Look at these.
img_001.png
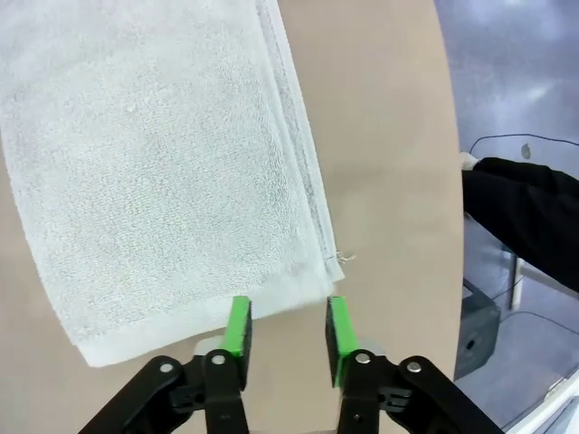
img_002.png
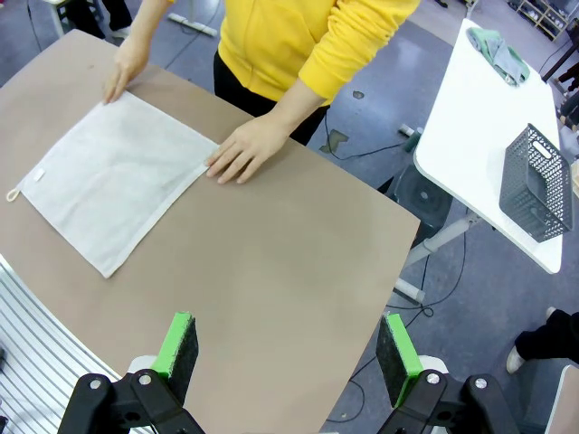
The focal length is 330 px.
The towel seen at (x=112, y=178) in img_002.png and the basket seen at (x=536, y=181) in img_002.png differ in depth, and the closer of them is the towel.
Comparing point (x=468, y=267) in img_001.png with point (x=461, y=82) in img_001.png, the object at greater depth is point (x=468, y=267) in img_001.png.
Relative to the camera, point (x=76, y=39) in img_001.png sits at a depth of 144 mm.
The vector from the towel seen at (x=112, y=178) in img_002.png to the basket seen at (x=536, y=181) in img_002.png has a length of 1214 mm.
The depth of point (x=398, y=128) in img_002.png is 2021 mm.
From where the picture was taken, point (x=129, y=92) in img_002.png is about 695 mm away.
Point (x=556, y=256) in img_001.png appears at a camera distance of 603 mm.
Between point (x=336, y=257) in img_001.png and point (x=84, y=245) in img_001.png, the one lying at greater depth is point (x=336, y=257) in img_001.png.
